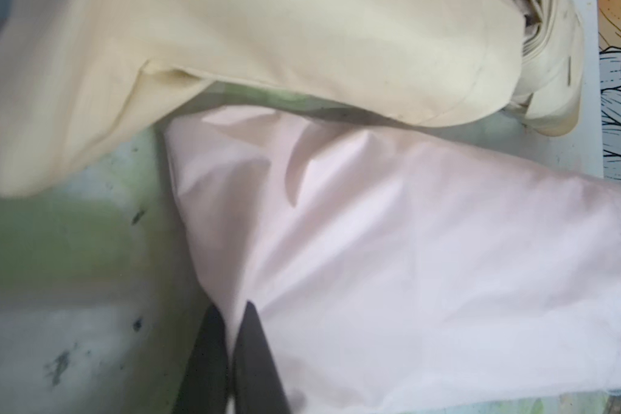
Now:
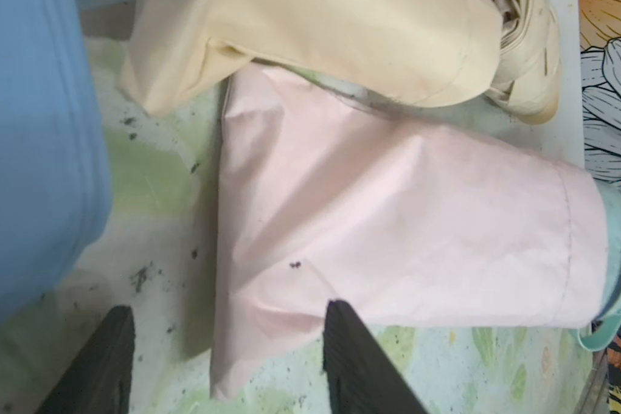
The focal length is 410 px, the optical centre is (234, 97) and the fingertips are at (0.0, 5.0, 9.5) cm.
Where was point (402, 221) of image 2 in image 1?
[413, 273]
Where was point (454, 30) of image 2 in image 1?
[466, 37]
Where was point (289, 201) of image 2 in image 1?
[261, 257]
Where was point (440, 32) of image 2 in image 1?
[449, 41]
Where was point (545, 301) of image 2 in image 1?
[595, 363]
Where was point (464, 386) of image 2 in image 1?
out of view
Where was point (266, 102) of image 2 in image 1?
[232, 135]
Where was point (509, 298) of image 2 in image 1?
[549, 365]
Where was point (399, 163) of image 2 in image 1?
[406, 199]
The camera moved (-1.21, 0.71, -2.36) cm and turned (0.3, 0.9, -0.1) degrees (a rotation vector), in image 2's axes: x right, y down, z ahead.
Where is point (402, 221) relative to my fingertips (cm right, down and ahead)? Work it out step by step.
Match in image 1: (413, 273)
Lens distortion: small
Without the rotation = (413, 273) rotated by (-0.3, -0.9, 0.1) degrees = (405, 275)
Shift in y = 275 − 221 = 54 px
Pixels from centre = 275 − 97 = 178 px
Depth = (focal length × move down − pixels from centre × move ahead) / shift = (410 × 0.71 − 178 × (-2.36)) / 54 = (291.1 − (-420.08)) / 54 = 711.18 / 54 = 13.2 cm
Right of the camera ≈ 5.4 cm
Down from the camera ≈ 3.7 cm
From the fingertips = (right, down, depth) − fingertips = (5.4, 3.7, 13.2) − (0.0, 5.0, 9.5) = (5.4, -1.3, 3.7) cm
Between the fingers? no
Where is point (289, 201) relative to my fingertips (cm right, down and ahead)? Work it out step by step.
Match in image 1: (261, 257)
Lens distortion: small
Without the rotation = (261, 257) rotated by (-0.3, -0.9, 0.1) degrees = (254, 259)
Shift in y = 259 − 201 = 58 px
Pixels from centre = 259 − 97 = 162 px
Depth = (focal length × move down − pixels from centre × move ahead) / shift = (410 × 0.71 − 162 × (-2.36)) / 58 = (291.1 − (-382.32)) / 58 = 673.42 / 58 = 11.6 cm
Right of the camera ≈ 1.5 cm
Down from the camera ≈ 2.8 cm
From the fingertips = (right, down, depth) − fingertips = (1.5, 2.8, 11.6) − (0.0, 5.0, 9.5) = (1.5, -2.2, 2.1) cm
Between the fingers? no
